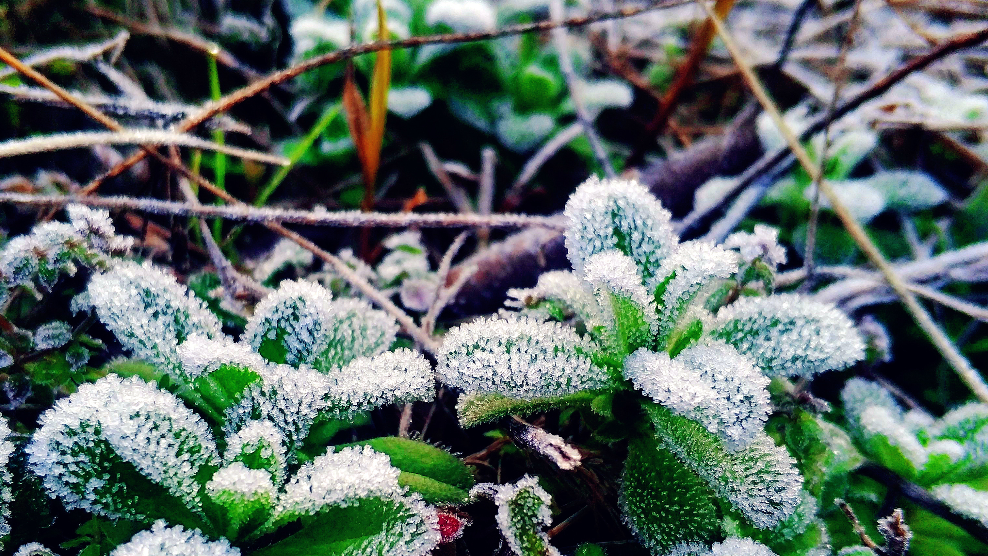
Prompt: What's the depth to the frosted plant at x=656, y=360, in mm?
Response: It's roughly 97 mm from the lens.

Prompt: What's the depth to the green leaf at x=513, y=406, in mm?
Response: It's roughly 103 mm from the lens.

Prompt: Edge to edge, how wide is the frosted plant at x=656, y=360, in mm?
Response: That'd be about 39 mm.

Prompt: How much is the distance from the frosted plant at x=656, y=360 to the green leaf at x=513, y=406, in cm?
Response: About 1.7 cm.

